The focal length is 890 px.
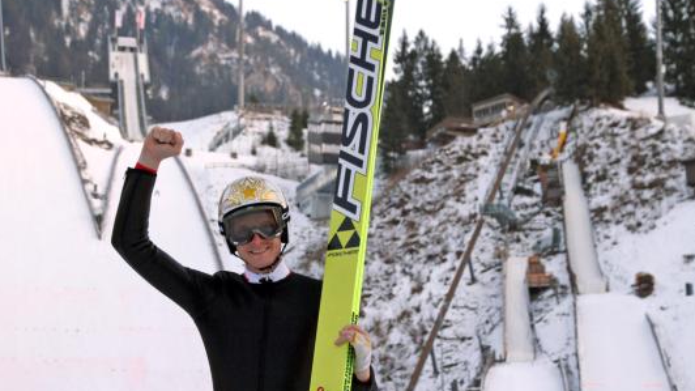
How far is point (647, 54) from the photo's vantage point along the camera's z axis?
47.6 meters

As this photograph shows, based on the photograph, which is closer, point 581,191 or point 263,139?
point 581,191

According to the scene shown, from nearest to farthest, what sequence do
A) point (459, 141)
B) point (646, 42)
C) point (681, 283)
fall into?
1. point (681, 283)
2. point (459, 141)
3. point (646, 42)

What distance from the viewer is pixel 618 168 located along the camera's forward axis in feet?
89.9

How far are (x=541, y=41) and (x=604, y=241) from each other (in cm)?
3289

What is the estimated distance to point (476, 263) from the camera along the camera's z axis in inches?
955

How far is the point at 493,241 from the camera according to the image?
82.8ft

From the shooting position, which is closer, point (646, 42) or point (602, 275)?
point (602, 275)

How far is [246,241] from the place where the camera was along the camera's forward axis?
331cm

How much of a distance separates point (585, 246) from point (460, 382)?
6.55 metres

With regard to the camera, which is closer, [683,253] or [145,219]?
[145,219]

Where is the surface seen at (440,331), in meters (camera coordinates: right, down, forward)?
(2.23, 3.25, 21.26)

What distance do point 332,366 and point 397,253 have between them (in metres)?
23.9

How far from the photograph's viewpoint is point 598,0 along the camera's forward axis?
52.2 meters

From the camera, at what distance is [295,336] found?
333 cm

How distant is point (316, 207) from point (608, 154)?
35.6 ft

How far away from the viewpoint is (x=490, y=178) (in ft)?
99.1

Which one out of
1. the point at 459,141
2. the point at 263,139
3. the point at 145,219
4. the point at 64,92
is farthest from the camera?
the point at 263,139

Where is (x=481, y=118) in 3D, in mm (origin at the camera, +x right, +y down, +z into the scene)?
(6821, -3929, 45266)

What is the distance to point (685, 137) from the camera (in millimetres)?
27060

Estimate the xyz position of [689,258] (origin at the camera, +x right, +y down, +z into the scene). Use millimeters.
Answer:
(7541, 1384, 19719)

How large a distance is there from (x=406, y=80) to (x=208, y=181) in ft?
77.9

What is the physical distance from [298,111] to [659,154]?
130 ft
